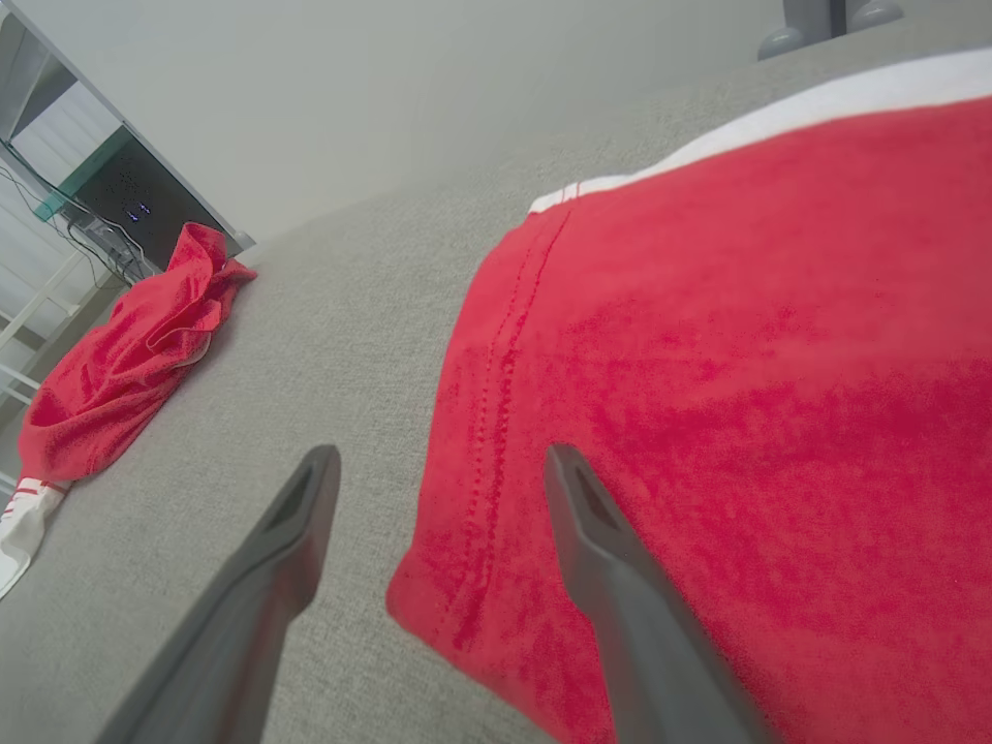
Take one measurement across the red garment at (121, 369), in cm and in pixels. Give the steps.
Physical size ≈ 21.4 cm
Edge pixels: (34, 477), (223, 245)
Apparent size = √((223 − 34)² + (477 − 245)²) = 299 px
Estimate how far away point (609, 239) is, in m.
0.120
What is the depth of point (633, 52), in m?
0.505
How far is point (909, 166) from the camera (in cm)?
8.6
